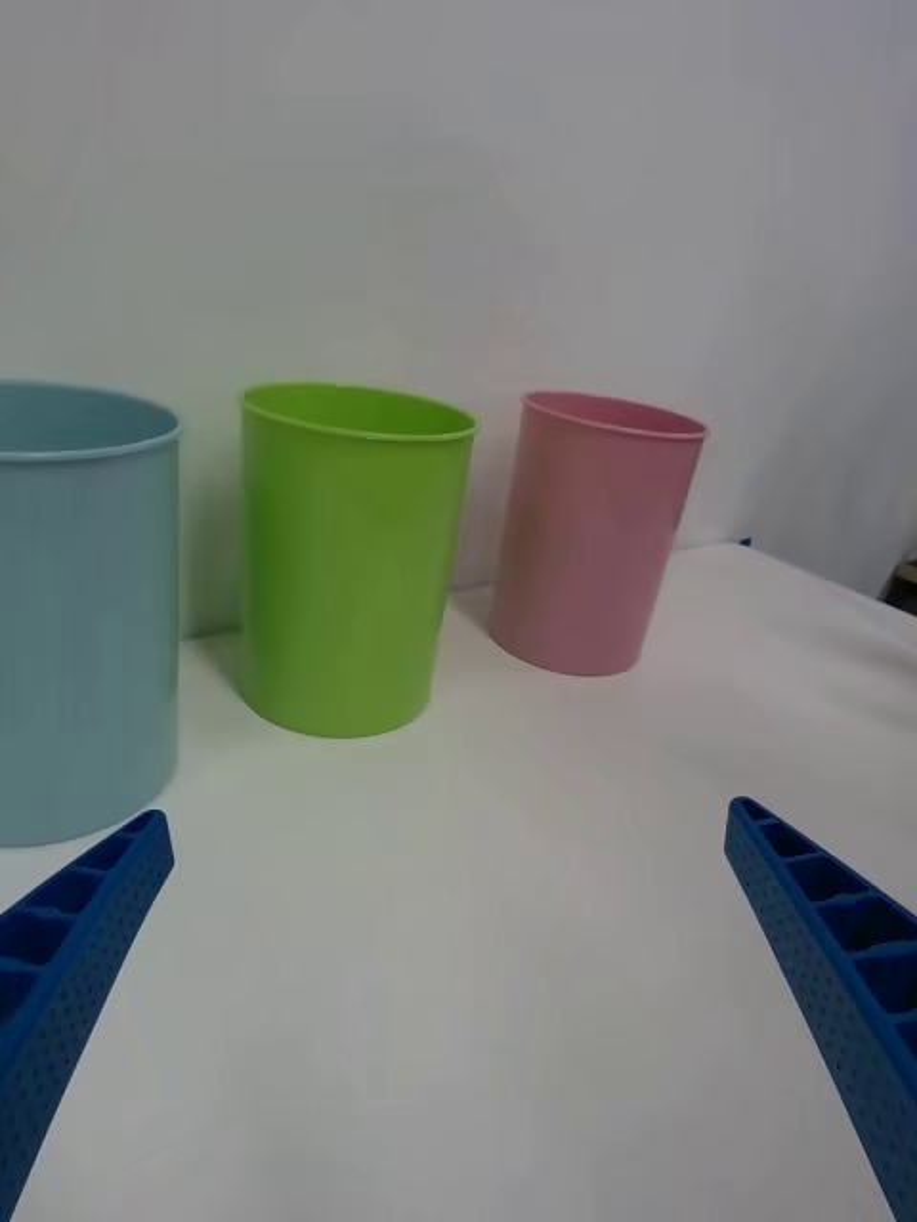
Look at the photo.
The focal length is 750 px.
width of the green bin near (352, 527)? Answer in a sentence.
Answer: It's about 13.4 cm across.
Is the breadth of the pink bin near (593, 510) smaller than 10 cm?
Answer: no
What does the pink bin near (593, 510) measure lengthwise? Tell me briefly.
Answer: About 25.7 cm, I think.
